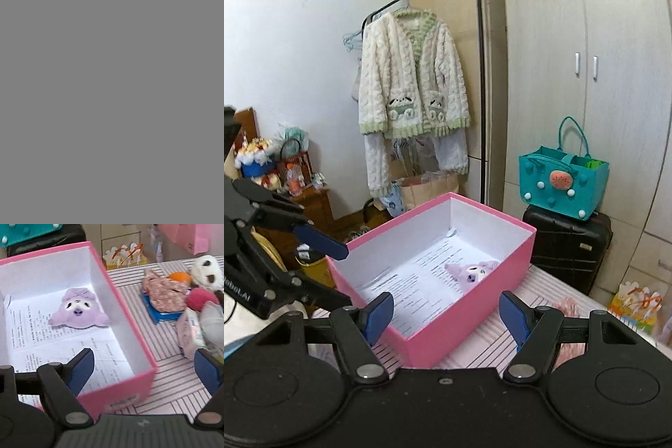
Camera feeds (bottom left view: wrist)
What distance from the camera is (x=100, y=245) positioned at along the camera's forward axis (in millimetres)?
1219

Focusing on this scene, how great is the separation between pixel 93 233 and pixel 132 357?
3.264 ft

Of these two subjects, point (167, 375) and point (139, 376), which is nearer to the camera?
point (139, 376)

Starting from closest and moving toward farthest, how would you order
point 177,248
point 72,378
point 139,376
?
point 72,378 → point 139,376 → point 177,248

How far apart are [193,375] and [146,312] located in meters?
0.16

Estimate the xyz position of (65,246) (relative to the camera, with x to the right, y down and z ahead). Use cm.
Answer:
(-9.1, -16.3, 39.5)

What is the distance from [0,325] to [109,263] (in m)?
0.98

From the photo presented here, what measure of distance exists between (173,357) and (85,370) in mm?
277

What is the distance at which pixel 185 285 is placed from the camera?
41.9 cm

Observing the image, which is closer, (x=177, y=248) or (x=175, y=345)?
(x=175, y=345)

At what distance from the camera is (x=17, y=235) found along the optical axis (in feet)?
2.62

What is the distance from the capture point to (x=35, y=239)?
844mm

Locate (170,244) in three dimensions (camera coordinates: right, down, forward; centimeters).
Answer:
(30.3, -47.5, 108.2)

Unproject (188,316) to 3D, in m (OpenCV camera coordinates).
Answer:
(0.134, -0.032, 0.383)

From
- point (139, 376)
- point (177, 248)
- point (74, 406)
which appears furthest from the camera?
point (177, 248)

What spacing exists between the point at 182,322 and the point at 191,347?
0.06 m

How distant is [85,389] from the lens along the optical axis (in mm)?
345

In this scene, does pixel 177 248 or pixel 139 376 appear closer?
pixel 139 376

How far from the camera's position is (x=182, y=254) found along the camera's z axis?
103.0 cm

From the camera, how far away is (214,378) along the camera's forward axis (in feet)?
0.35

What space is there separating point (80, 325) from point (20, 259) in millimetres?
166

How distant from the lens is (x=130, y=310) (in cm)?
44.9

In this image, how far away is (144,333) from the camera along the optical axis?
414mm
